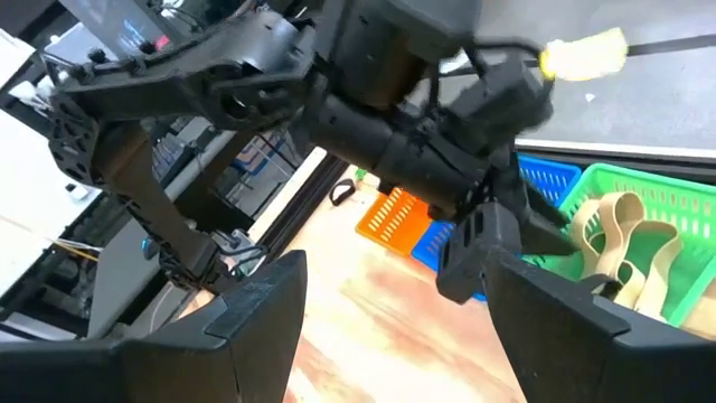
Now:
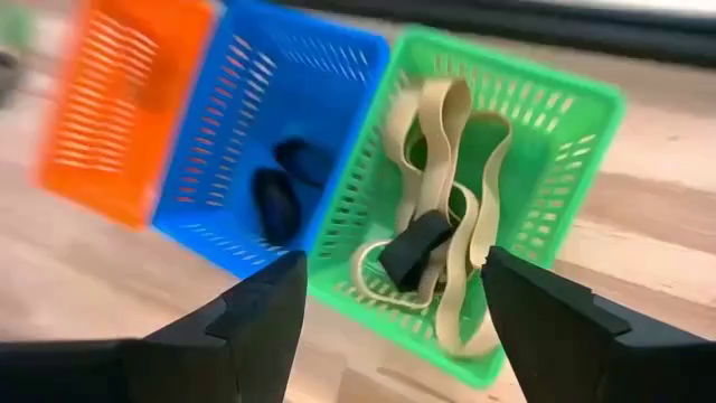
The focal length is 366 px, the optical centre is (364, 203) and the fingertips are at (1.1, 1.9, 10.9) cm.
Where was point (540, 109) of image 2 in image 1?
[704, 218]
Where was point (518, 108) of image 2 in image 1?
[685, 219]
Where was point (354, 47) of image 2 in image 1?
[556, 175]
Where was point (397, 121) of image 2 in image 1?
[582, 215]
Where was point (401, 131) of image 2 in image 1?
[584, 220]
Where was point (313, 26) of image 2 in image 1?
[529, 161]
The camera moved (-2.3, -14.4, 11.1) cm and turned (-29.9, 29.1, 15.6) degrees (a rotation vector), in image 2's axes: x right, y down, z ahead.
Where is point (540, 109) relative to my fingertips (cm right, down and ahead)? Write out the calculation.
Match in image 1: (704, 218)
Lens distortion: small
Corrected for the turn = (704, 218) rotated by (29.9, -29.1, -15.6) degrees = (448, -28)
Parallax in y = -28 - 109 = -137 px
Pixels from centre = -28 - 203 = -231 px
Depth = (focal length · move down - pixels from centre · move ahead) / parallax = (366 · (-14.4) - (-231) · 11.1) / (-137) = (-5270.4 - (-2564.1)) / (-137) = -2706.3 / (-137) = 19.8 cm
Right of the camera = (x - centre x) · depth / focal length = (540 - 364) · 19.8 / 366 = 9.5 cm
Down from the camera = (y - centre y) · depth / focal length = (109 - 203) · 19.8 / 366 = -5.1 cm
Offset = (right, down, depth) - fingertips = (9.5, -5.1, 19.8) - (1.1, 1.9, 10.9) = (8.4, -7.0, 8.9) cm
Is that point where the fingertips would close? no
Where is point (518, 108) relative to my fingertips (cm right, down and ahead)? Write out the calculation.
Match in image 1: (685, 219)
Lens distortion: small
Corrected for the turn = (685, 219) rotated by (29.9, -29.1, -15.6) degrees = (436, -25)
Parallax in y = -25 - 108 = -133 px
Pixels from centre = -25 - 203 = -228 px
Depth = (focal length · move down - pixels from centre · move ahead) / parallax = (366 · (-14.4) - (-228) · 11.1) / (-133) = (-5270.4 - (-2530.8)) / (-133) = -2739.6 / (-133) = 20.6 cm
Right of the camera = (x - centre x) · depth / focal length = (518 - 364) · 20.6 / 366 = 8.7 cm
Down from the camera = (y - centre y) · depth / focal length = (108 - 203) · 20.6 / 366 = -5.3 cm
Offset = (right, down, depth) - fingertips = (8.7, -5.3, 20.6) - (1.1, 1.9, 10.9) = (7.6, -7.2, 9.7) cm
Is that point where the fingertips would close? no
